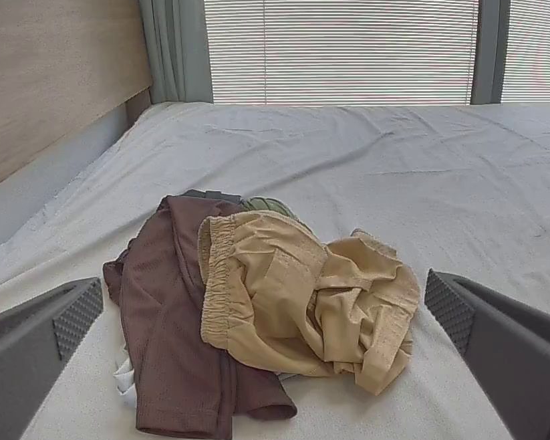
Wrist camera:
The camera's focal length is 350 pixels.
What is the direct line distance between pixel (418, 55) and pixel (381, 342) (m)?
1.48 m
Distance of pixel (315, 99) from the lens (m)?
1.53 m
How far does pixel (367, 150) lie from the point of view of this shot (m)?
0.98 m
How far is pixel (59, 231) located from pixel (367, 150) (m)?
0.80 m
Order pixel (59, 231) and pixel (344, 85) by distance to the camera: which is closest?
pixel (59, 231)
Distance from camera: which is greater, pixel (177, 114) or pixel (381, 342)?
pixel (177, 114)
